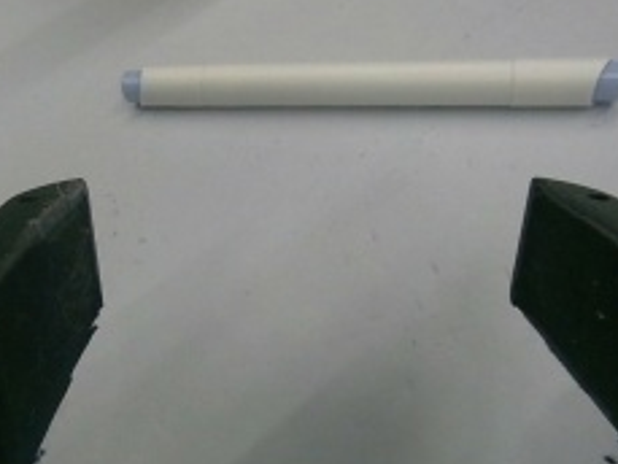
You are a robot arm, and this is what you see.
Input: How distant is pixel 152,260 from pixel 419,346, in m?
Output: 0.074 m
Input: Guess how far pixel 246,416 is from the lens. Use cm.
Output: 12.8 cm
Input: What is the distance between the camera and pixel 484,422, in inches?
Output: 4.8 in
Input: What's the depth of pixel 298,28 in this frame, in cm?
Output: 20.9 cm
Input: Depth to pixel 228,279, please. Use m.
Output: 0.151 m
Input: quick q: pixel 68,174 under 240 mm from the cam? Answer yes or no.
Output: Yes
